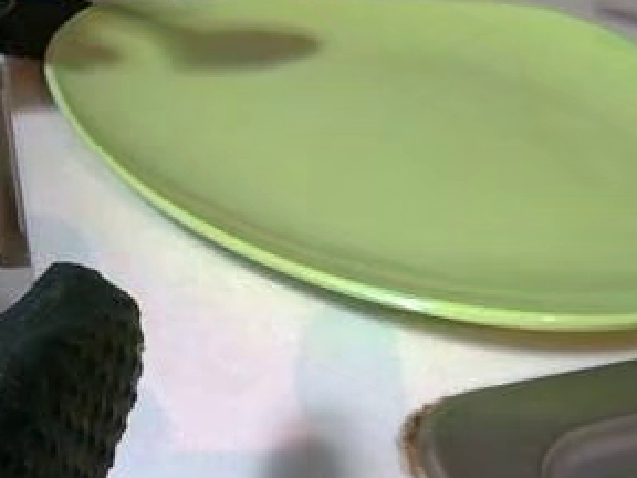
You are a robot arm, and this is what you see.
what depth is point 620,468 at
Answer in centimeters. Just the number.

18.2

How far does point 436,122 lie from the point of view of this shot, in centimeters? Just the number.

30.8

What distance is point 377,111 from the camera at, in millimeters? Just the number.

309

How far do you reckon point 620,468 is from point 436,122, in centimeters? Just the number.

15.5

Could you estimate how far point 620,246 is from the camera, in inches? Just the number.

9.7

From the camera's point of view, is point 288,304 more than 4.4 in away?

yes

